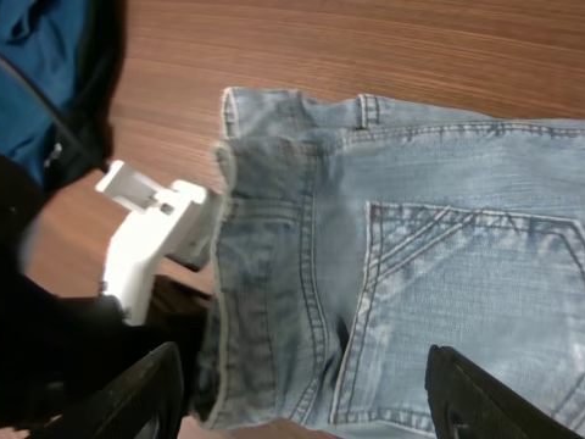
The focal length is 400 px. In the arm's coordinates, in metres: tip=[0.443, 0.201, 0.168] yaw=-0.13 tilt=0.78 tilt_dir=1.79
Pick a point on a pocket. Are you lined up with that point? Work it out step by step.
Pocket: pixel (485, 284)
Going straight down, the gripper lands at: (399, 347)
Offset right in the image ~ 0.053 m
Offset up in the image ~ 0.036 m
Image right, in the arm's axes = (cos(yaw), sin(yaw)) = (cos(-0.13), sin(-0.13)) = (0.992, -0.130)
Image up, in the arm's axes = (-sin(yaw), cos(yaw)) = (0.130, 0.992)
Move = offset right * image right + offset up * image up = 0.053 * (0.992, -0.130) + 0.036 * (0.130, 0.992) = (0.057, 0.029) m
Target = tip + move = (0.443, 0.201) + (0.057, 0.029) = (0.500, 0.230) m
Distance to move = sqrt(0.057**2 + 0.029**2) = 0.064 m
Lined up (within 0.02 m)? 0.064 >= 0.02, so no
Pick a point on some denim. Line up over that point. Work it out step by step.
Denim: pixel (472, 232)
Going straight down, the gripper lands at: (399, 347)
Offset right in the image ~ 0.048 m
Offset up in the image ~ 0.069 m
Image right, in the arm's axes = (cos(yaw), sin(yaw)) = (cos(-0.13), sin(-0.13)) = (0.992, -0.130)
Image up, in the arm's axes = (-sin(yaw), cos(yaw)) = (0.130, 0.992)
Move = offset right * image right + offset up * image up = 0.048 * (0.992, -0.130) + 0.069 * (0.130, 0.992) = (0.057, 0.062) m
Target = tip + move = (0.443, 0.201) + (0.057, 0.062) = (0.500, 0.263) m
Distance to move = sqrt(0.057**2 + 0.062**2) = 0.084 m
Lined up to begin with (within 0.02 m)? 0.084 >= 0.02, so no
